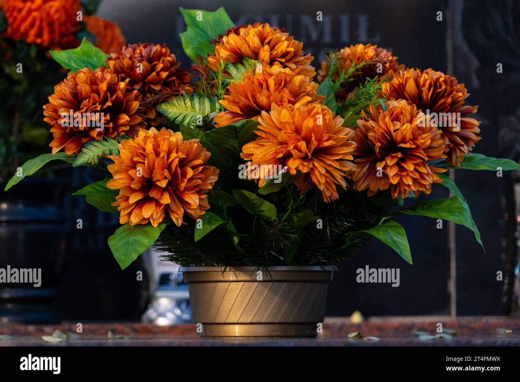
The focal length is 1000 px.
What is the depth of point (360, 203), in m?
1.254
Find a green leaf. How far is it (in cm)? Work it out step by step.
Location: (445, 212)
Opposite edges: (391, 212), (473, 219)
Size in pixels = √((473 - 391)² + (219 - 212)²) = 82 px
Real size ≈ 10.1 cm
Depth = focal length × real size / size in pixels = 1000 × 10.1 / 82 = 123.2 cm
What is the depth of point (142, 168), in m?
1.119
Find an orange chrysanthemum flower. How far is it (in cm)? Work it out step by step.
Location: (303, 146)
Opposite edges: (256, 131), (355, 167)
Size in pixels = √((355 - 256)² + (167 - 131)²) = 105 px
Real size ≈ 11.7 cm
Depth = focal length × real size / size in pixels = 1000 × 11.7 / 105 = 111.4 cm
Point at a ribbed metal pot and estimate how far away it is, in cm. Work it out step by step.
Location: (258, 300)
Opposite edges: (191, 300), (325, 300)
Size in pixels = 325 - 191 = 134 px
Real size ≈ 17.0 cm
Depth = focal length × real size / size in pixels = 1000 × 17.0 / 134 = 126.9 cm
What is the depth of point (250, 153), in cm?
114.6
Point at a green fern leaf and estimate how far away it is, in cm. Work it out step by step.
Location: (187, 108)
Opposite edges: (157, 110), (216, 104)
Size in pixels = √((216 - 157)² + (110 - 104)²) = 59 px
Real size ≈ 7.4 cm
Depth = focal length × real size / size in pixels = 1000 × 7.4 / 59 = 125.4 cm
